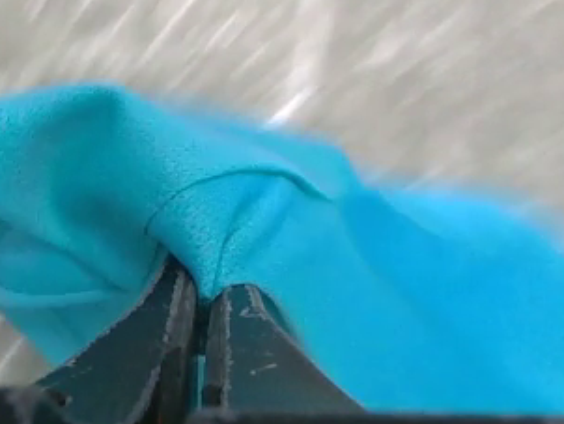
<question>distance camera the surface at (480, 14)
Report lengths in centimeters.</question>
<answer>50.6 cm from the camera.</answer>
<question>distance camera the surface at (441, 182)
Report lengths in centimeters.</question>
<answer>46.5 cm from the camera.</answer>
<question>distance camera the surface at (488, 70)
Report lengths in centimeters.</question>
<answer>50.2 cm from the camera.</answer>
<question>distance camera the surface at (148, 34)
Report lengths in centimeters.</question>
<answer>36.5 cm from the camera.</answer>
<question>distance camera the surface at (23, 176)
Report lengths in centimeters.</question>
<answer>16.1 cm from the camera.</answer>
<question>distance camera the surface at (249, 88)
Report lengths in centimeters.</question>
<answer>39.4 cm from the camera.</answer>
